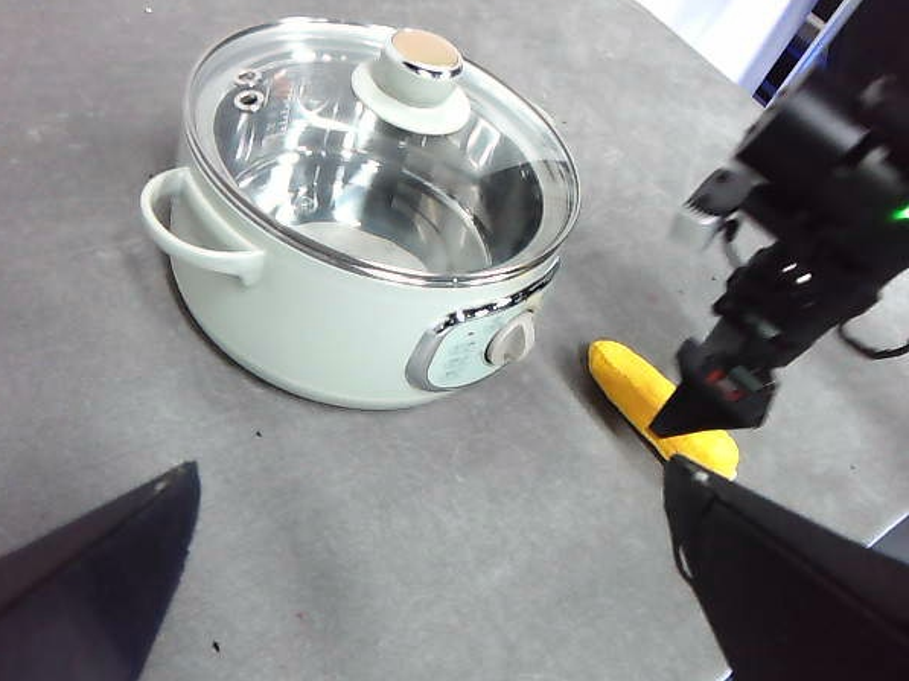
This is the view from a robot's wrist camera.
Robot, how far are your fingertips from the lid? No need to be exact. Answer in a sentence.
Right now, the lid is 0.41 meters from the gripper tips.
